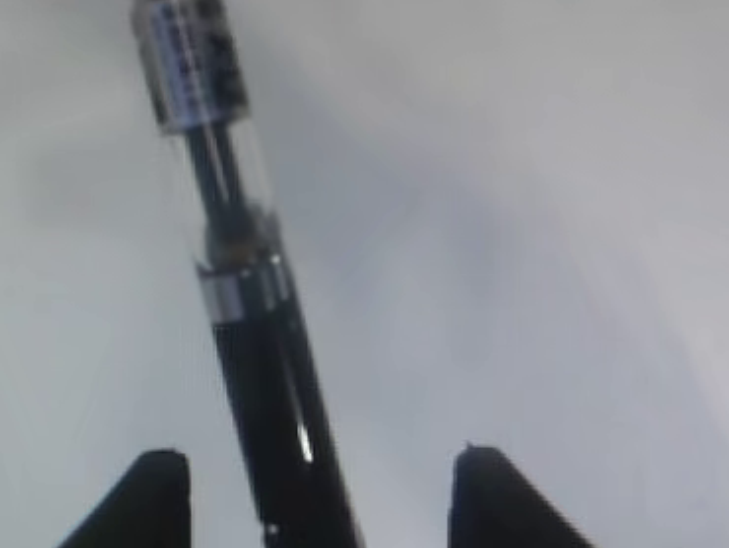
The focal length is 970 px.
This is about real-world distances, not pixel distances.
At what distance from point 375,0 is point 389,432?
171mm

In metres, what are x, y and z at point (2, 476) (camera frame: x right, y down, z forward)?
(-0.107, 0.060, 0.282)

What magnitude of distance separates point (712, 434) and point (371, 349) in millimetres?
156

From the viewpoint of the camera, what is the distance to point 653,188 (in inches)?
16.94

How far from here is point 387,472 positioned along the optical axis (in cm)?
33.9

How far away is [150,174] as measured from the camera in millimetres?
326

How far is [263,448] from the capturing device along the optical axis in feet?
0.344

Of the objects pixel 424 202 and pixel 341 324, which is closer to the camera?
pixel 341 324

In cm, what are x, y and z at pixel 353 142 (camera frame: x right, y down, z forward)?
(-0.4, -5.0, 36.7)

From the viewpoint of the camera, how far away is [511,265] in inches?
15.20

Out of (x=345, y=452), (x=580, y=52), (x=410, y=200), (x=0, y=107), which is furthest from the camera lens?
(x=580, y=52)

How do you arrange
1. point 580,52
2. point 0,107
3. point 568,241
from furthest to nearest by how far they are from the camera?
point 580,52 → point 568,241 → point 0,107

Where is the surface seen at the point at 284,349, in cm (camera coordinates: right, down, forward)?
(-0.9, 0.8, 10.4)

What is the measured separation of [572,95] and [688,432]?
0.486 feet

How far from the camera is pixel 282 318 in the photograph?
103 millimetres

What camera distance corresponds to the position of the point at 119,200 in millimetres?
319

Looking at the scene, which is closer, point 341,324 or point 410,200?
point 341,324

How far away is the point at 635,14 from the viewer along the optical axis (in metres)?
0.452

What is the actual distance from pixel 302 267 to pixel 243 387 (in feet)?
0.793

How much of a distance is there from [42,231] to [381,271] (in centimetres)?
12.2

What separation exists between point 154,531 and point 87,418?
213 millimetres

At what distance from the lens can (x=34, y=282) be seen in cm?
30.0

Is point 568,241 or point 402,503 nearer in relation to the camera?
point 402,503
